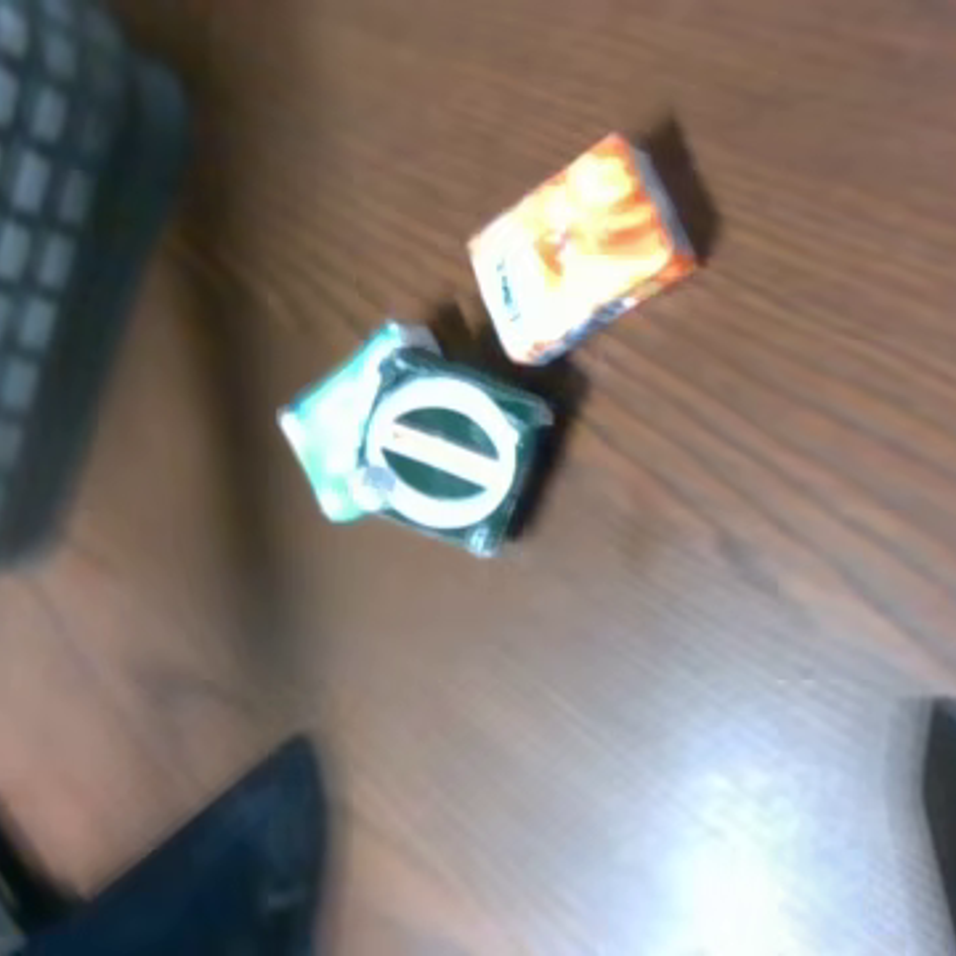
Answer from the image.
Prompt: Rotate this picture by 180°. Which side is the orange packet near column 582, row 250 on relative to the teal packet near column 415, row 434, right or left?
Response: left

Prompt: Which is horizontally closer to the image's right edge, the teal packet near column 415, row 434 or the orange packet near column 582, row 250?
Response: the orange packet

